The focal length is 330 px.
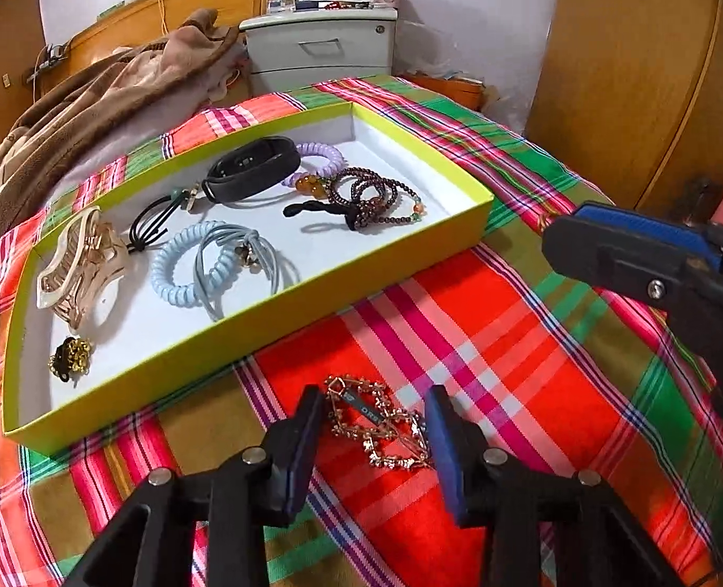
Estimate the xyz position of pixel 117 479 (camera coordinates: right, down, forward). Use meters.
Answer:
(-0.110, 0.080, 0.095)

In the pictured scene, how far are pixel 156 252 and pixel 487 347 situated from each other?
195 millimetres

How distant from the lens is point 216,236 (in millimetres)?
153

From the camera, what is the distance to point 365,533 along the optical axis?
92 mm

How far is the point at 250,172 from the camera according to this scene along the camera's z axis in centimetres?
17.9

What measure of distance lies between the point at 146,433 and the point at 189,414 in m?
0.025

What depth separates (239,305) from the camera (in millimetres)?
148

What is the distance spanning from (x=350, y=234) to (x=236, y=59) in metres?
0.887

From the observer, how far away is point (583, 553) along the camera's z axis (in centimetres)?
3.9

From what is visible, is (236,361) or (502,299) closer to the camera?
(236,361)

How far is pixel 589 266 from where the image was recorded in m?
0.075

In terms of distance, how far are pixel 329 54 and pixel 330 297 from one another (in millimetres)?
834

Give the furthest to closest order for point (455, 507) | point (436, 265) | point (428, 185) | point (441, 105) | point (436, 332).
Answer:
point (441, 105)
point (428, 185)
point (436, 265)
point (436, 332)
point (455, 507)

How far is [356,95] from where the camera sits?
1.010 ft

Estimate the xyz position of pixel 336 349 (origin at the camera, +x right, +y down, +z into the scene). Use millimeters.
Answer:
(-11, 24, 138)

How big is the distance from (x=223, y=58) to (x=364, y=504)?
944mm

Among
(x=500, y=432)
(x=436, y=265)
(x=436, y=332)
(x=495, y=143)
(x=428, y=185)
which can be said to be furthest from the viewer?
(x=495, y=143)

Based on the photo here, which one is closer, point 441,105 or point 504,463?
point 504,463

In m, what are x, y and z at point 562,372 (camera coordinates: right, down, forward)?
(0.096, 0.037, 0.131)

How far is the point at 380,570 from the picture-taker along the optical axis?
83 mm

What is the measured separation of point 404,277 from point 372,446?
0.269 feet

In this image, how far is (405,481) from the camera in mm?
105

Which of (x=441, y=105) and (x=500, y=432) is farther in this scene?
(x=441, y=105)
